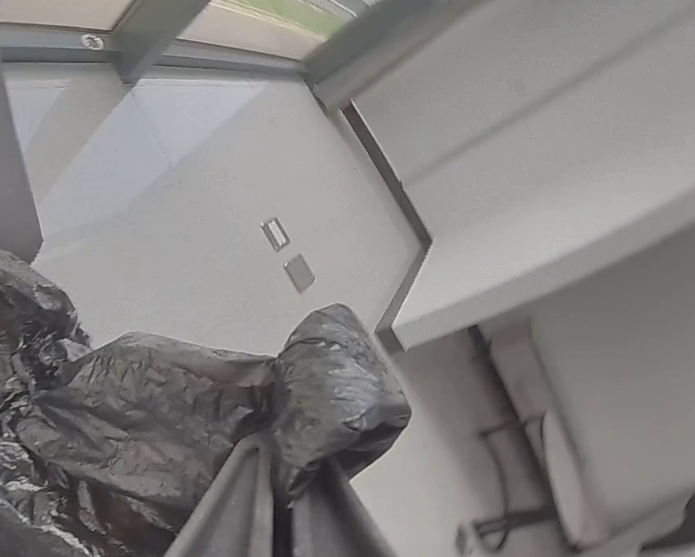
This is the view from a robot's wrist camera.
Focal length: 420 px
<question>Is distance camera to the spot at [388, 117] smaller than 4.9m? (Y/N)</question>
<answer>Y</answer>
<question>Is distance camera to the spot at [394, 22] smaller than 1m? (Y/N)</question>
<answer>N</answer>
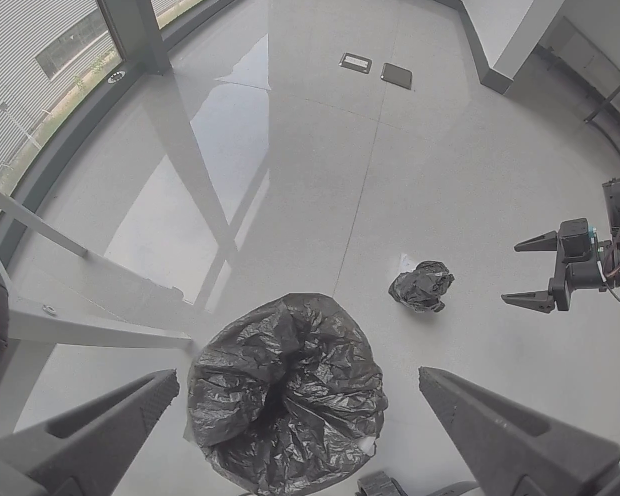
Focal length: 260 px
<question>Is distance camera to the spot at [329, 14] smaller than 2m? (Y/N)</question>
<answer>Y</answer>
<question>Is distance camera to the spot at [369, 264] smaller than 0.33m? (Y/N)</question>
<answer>N</answer>
